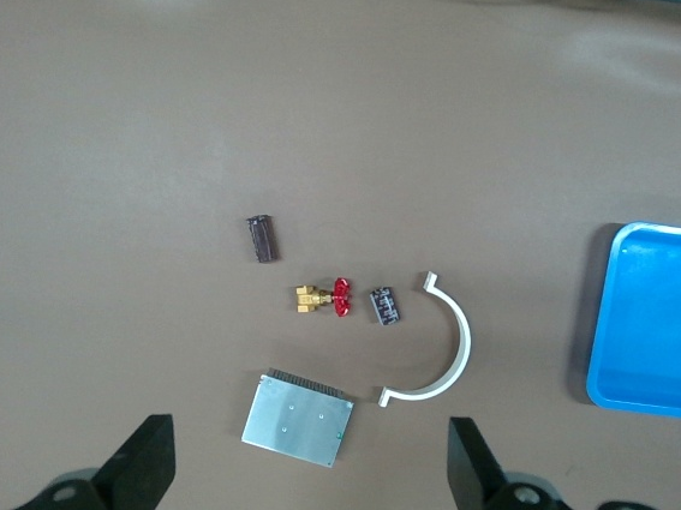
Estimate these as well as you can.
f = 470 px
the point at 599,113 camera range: 65 cm
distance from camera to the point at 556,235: 66 cm
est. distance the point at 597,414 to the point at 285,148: 59 cm
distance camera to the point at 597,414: 67 cm
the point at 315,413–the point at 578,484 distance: 41 cm
